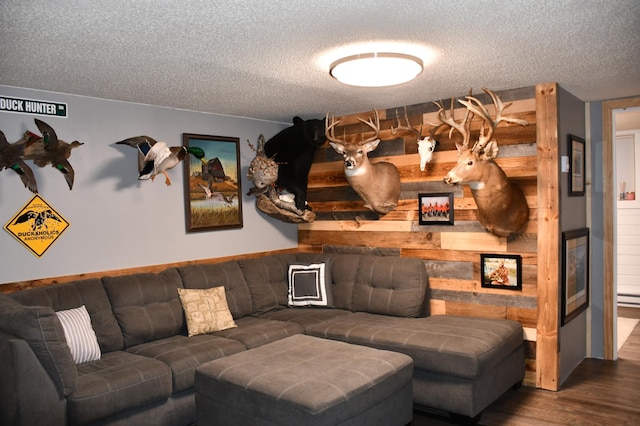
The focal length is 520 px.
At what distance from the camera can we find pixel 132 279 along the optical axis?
3.81m

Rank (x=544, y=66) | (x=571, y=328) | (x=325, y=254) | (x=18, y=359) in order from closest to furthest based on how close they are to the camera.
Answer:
(x=18, y=359)
(x=544, y=66)
(x=571, y=328)
(x=325, y=254)

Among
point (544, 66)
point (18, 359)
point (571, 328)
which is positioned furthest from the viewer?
point (571, 328)

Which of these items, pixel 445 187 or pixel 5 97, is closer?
pixel 5 97

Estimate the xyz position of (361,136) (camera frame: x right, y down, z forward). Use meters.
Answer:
(0.40, -0.74, 4.96)

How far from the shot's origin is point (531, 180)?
3.94 m

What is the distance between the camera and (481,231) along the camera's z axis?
4.23 meters

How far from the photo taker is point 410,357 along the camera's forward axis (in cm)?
336

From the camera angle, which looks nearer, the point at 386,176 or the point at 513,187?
the point at 513,187

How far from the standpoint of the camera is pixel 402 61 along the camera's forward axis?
9.48 feet

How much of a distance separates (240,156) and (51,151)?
1771 millimetres

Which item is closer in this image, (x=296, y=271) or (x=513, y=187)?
(x=513, y=187)

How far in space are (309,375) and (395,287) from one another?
1.77m

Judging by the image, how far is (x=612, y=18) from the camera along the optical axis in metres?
2.42

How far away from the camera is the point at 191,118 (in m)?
4.50

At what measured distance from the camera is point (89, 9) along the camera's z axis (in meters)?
2.16

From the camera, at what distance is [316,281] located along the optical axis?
4.71 meters

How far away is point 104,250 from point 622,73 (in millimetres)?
3916

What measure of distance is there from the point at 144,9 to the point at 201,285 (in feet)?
8.06

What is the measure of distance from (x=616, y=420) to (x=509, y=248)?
136cm

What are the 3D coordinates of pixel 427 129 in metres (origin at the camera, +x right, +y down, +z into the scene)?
(0.94, -0.73, 4.50)

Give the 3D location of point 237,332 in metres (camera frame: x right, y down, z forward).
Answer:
(-0.62, 0.89, 3.87)

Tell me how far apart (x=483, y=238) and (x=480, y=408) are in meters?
1.41
